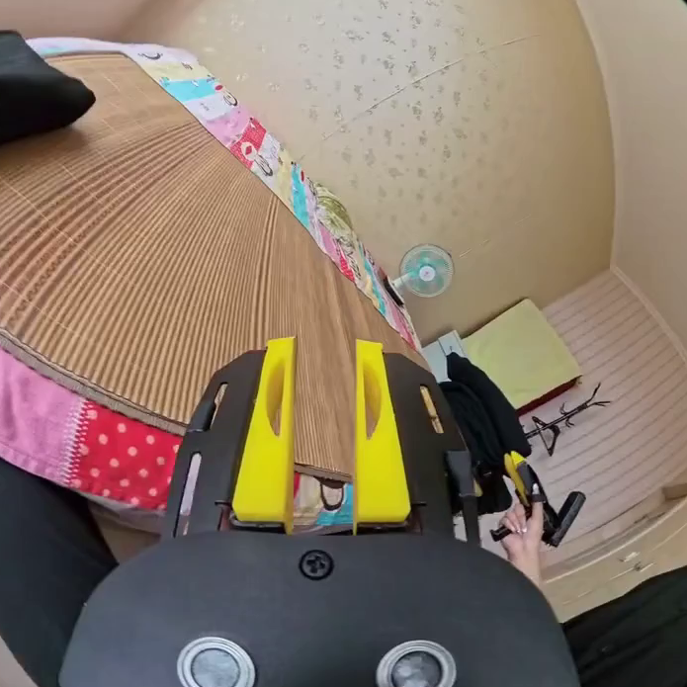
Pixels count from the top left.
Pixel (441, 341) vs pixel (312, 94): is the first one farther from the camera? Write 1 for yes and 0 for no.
1
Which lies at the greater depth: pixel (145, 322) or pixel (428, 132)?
Pixel (428, 132)
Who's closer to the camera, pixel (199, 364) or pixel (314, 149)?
Pixel (199, 364)
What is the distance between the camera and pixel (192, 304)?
347 millimetres
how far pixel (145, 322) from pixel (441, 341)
2691 millimetres
